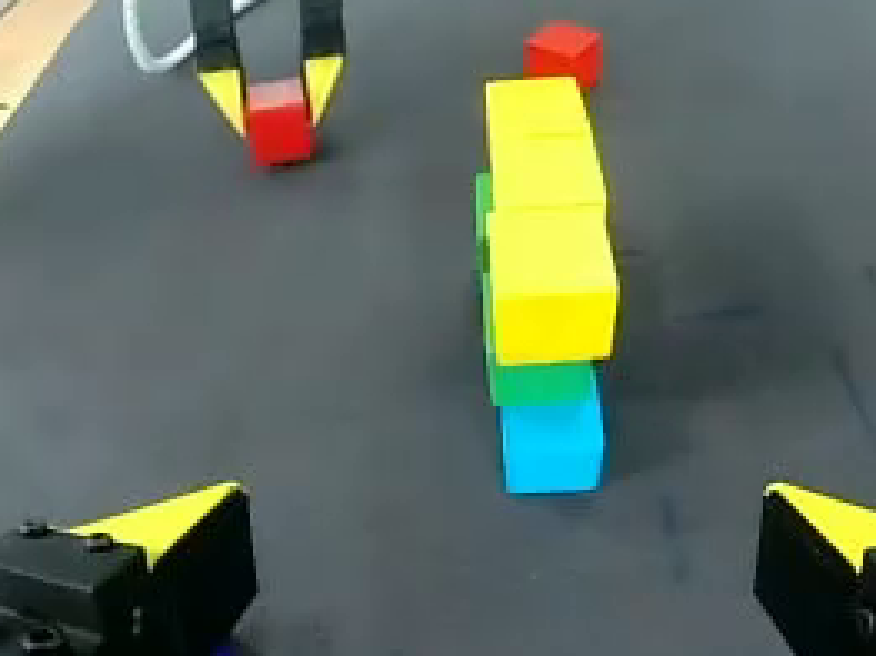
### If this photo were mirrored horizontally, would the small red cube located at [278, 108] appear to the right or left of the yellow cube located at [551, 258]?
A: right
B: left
A

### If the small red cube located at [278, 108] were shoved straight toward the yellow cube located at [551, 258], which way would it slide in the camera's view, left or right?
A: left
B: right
B

